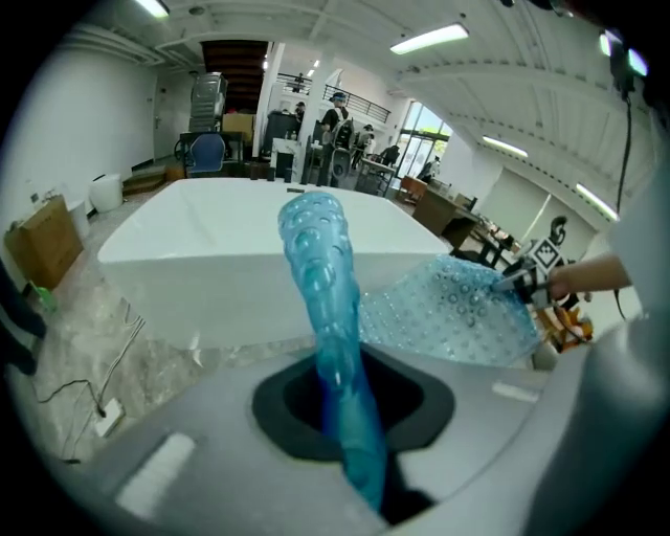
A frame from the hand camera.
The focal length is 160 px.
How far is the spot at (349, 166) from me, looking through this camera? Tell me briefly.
Relative to the camera, the spot at (349, 166) sits at a depth of 222.9 centimeters.
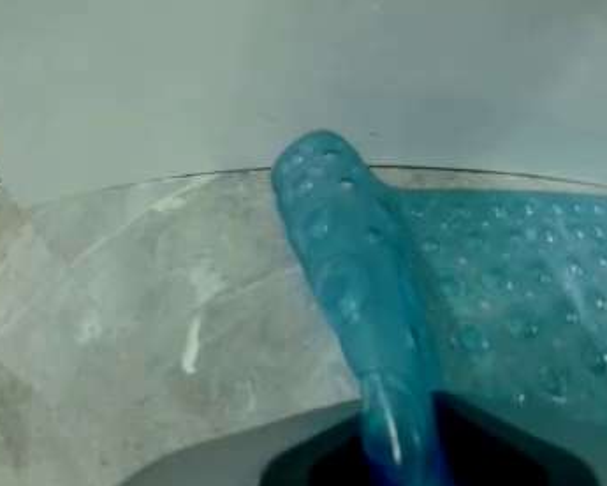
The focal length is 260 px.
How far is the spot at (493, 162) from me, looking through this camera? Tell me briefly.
Relative to the camera, the spot at (493, 162) sits at a depth of 25.6 centimeters.
